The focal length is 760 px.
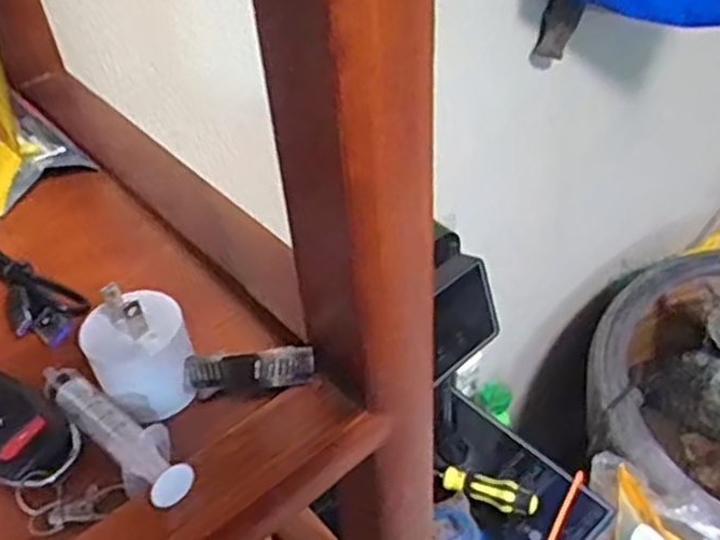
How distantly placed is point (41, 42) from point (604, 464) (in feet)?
2.774

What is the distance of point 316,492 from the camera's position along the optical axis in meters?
0.273

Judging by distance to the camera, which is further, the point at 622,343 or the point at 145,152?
the point at 622,343

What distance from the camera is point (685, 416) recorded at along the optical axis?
1.227 metres

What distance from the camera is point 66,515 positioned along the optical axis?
0.254 m

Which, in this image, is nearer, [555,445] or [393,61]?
[393,61]

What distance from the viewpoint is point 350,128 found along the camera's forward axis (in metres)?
0.191

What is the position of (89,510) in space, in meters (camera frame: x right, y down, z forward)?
(-0.089, 0.080, 0.257)

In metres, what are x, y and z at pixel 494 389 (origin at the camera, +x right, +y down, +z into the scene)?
(0.195, 0.174, 1.087)

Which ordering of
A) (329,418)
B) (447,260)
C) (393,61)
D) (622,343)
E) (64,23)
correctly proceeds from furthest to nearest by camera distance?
(622,343), (447,260), (64,23), (329,418), (393,61)

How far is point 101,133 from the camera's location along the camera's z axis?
0.410 meters

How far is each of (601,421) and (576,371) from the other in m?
0.253

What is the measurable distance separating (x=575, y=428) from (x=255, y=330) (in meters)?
1.089

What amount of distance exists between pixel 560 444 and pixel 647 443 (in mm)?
251

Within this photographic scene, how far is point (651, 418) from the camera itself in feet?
4.155

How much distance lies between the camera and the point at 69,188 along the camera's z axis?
0.391 metres

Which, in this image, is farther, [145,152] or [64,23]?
[64,23]

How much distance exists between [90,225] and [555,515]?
28.00 inches

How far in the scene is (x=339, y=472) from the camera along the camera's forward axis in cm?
27.8

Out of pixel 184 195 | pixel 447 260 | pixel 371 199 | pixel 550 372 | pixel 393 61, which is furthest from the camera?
pixel 550 372

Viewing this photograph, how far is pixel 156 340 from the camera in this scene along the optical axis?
0.876 ft

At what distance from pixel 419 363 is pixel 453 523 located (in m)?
0.651

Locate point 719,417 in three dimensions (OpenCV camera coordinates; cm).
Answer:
(58.9, 24.2, 120.6)
